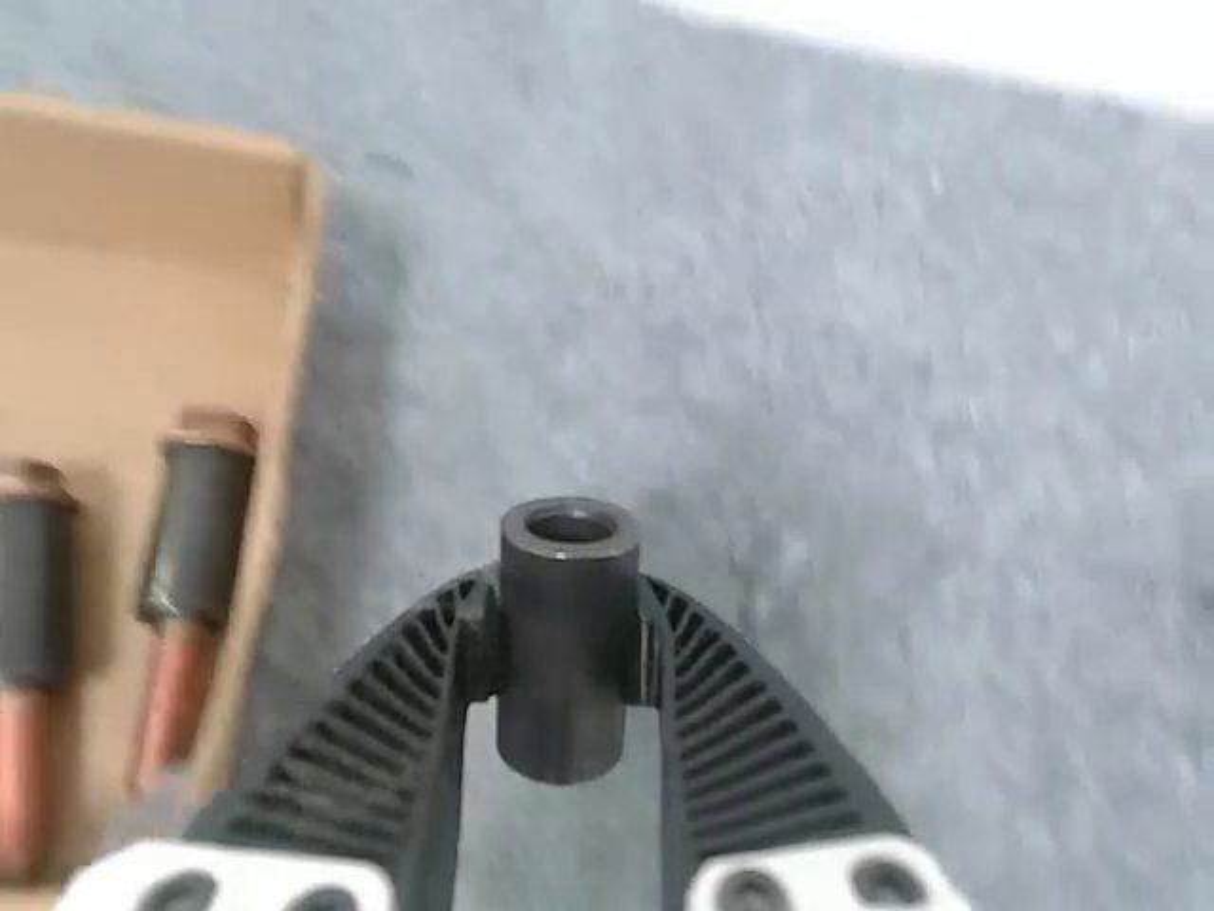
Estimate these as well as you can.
Q: How wide do my fingers need to spread to hold the dark sleeve (cm)? Format: JSON
A: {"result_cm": 1.8}
Q: I'd like the real length of the dark sleeve, please. Give it in cm. Format: JSON
A: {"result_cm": 3.9}
Q: Depth of the dark sleeve from the viewer (cm)? Format: JSON
A: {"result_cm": 11.1}
